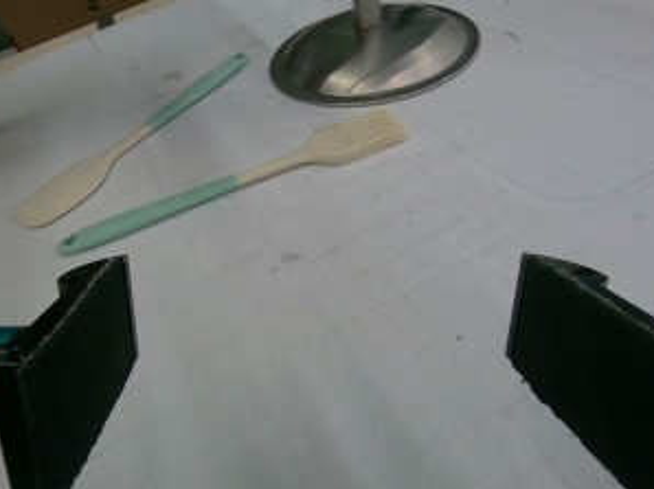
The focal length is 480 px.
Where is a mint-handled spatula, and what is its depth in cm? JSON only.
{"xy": [66, 191], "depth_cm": 30.8}
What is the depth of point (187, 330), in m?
0.212
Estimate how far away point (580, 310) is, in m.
0.079
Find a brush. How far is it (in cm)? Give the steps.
Position in the image: (352, 139)
Endpoints: (62, 241), (399, 122)
Span in the image = √((399 − 62)² + (241 − 122)²) = 357 px
Real span ≈ 20.2 cm
Depth = focal length × real span ÷ span in the image = 480 × 20.2 ÷ 357 = 27.2 cm
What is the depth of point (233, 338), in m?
0.204
